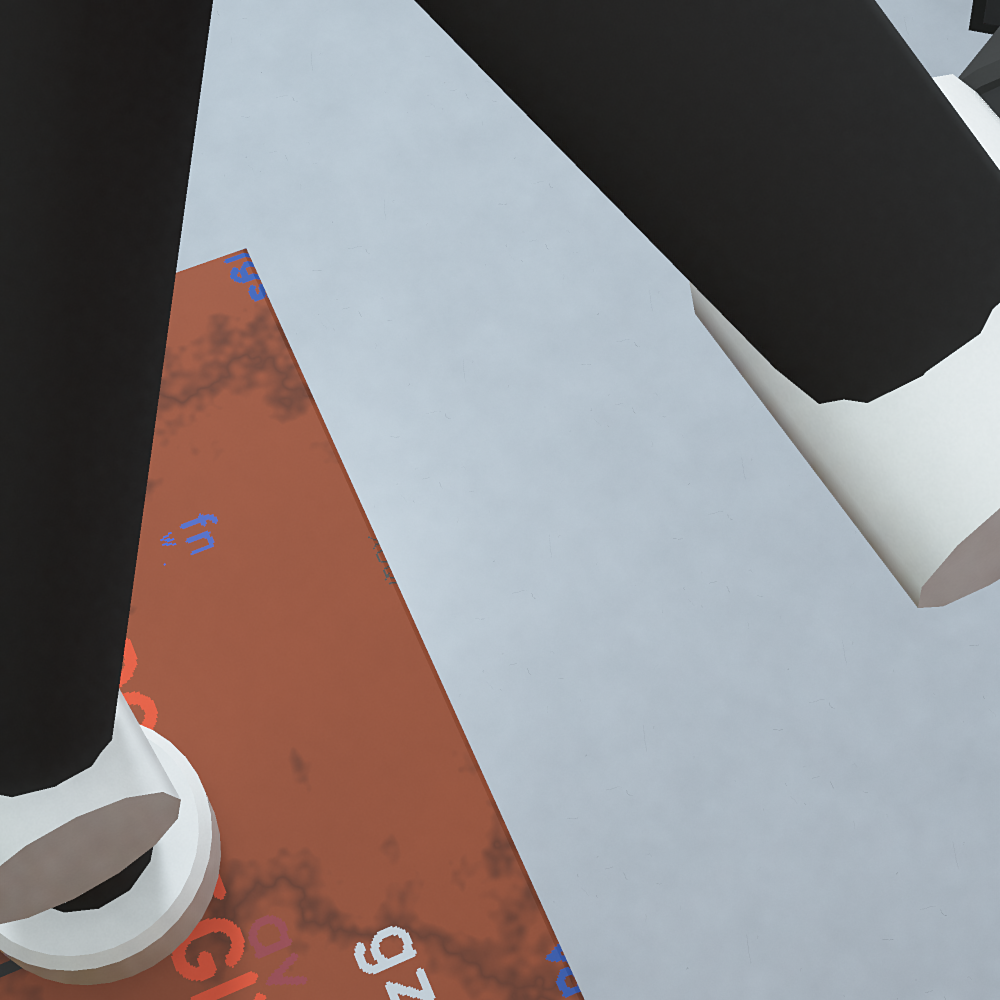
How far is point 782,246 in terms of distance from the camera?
0.282 metres

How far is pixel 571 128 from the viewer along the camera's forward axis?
26.9cm

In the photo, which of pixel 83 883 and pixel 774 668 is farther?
pixel 774 668

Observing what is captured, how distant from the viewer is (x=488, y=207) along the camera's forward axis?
179.4 cm

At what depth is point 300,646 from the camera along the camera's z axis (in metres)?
0.681

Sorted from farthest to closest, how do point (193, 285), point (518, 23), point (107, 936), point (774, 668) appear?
point (774, 668) → point (193, 285) → point (107, 936) → point (518, 23)

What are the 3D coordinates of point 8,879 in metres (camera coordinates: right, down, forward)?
(-0.135, 0.104, 0.498)

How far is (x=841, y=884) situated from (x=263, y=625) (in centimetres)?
95.6

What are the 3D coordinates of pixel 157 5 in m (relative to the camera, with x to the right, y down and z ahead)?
(-0.050, -0.072, 0.263)

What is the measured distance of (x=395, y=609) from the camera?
689 millimetres

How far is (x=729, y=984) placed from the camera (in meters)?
1.482

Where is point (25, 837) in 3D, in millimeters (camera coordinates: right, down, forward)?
(-127, 90, 484)

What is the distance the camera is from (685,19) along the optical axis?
0.822ft

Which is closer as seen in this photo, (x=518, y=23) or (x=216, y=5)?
(x=518, y=23)

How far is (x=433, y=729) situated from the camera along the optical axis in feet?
2.195

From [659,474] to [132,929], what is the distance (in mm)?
1120

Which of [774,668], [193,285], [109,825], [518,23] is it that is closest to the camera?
[518,23]

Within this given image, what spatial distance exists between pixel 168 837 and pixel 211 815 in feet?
0.057

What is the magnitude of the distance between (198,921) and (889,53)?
0.446m

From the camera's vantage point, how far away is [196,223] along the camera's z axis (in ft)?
5.831

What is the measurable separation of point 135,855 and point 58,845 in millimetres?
47

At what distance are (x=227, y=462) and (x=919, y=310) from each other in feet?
1.484

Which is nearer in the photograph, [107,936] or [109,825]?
[109,825]
